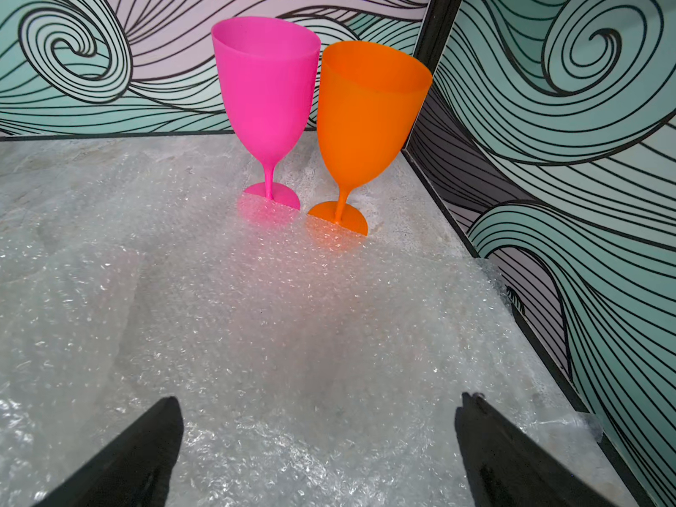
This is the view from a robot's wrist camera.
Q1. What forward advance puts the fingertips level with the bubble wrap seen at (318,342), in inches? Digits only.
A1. 5.2

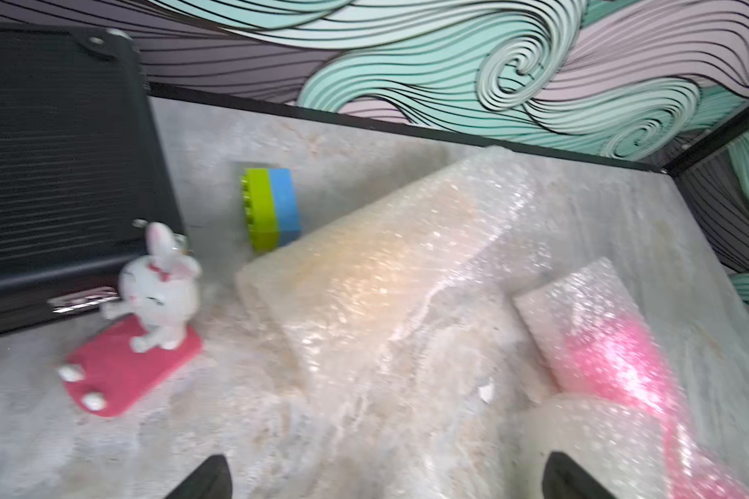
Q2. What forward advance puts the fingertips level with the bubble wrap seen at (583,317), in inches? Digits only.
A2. 7.7

